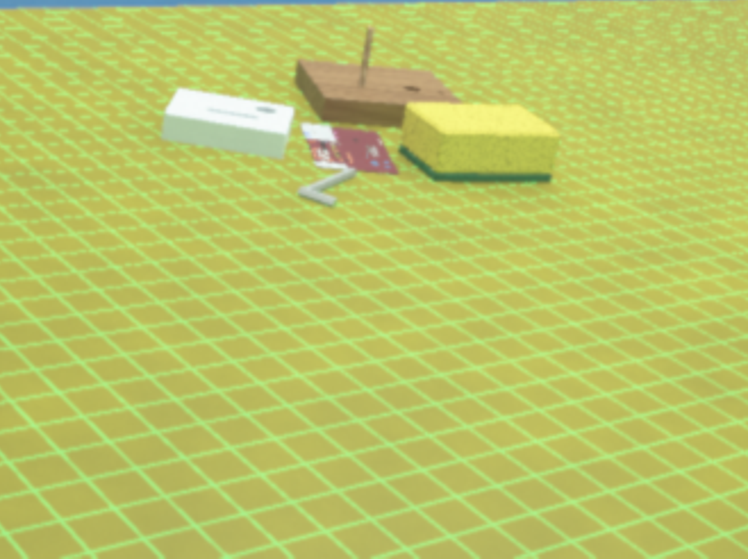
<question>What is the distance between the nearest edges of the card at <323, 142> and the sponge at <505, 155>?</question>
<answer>~0.7 centimeters</answer>
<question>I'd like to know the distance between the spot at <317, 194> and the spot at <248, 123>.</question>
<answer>~9.2 centimeters</answer>
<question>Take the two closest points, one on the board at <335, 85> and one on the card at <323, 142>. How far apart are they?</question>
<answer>~1.1 centimeters</answer>
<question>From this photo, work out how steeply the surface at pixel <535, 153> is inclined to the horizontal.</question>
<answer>~90°</answer>
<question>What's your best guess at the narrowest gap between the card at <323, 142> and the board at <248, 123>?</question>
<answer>~0.9 centimeters</answer>
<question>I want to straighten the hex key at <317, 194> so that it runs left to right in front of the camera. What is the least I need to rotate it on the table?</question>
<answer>~61°</answer>
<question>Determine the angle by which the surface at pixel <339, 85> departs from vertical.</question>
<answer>~90°</answer>
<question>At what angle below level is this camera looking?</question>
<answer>~22°</answer>
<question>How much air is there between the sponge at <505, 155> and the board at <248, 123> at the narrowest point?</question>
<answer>~7.3 centimeters</answer>
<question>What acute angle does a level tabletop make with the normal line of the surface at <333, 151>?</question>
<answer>~90°</answer>
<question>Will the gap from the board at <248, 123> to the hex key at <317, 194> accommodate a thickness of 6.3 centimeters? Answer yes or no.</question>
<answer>no</answer>
